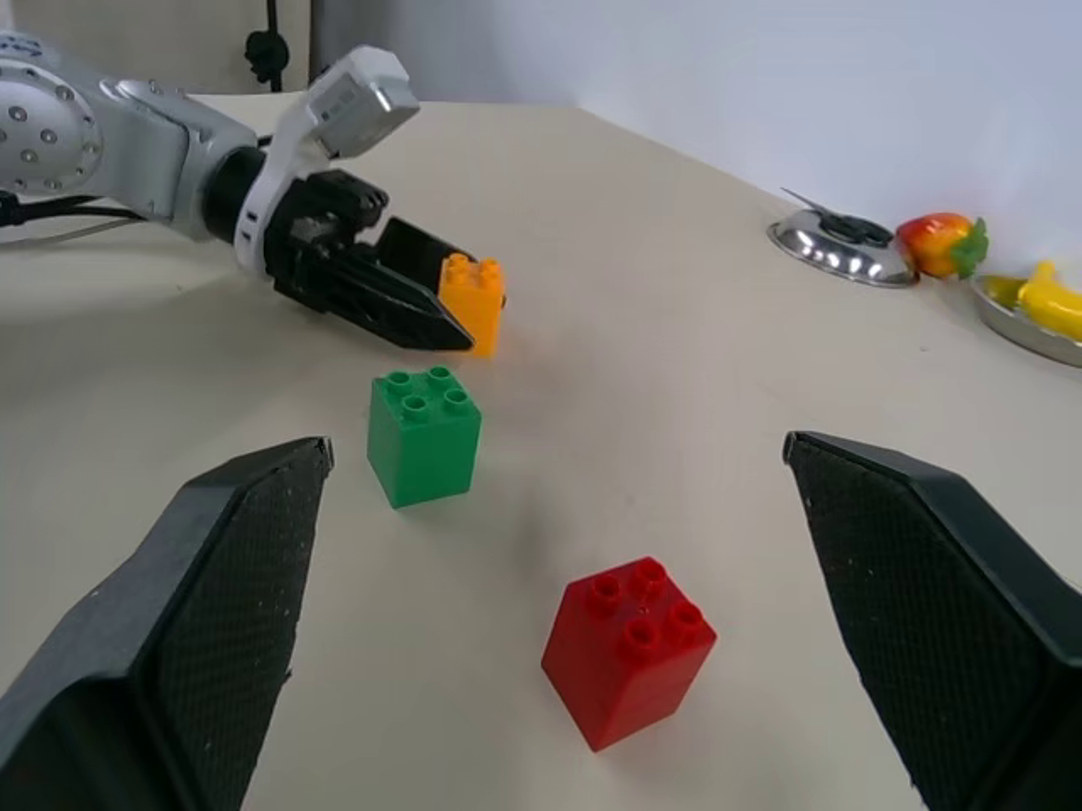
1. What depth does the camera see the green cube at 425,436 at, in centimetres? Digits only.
23.4
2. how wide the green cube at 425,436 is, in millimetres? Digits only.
44
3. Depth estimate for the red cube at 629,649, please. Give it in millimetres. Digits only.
172
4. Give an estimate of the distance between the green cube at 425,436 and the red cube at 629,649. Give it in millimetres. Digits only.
102
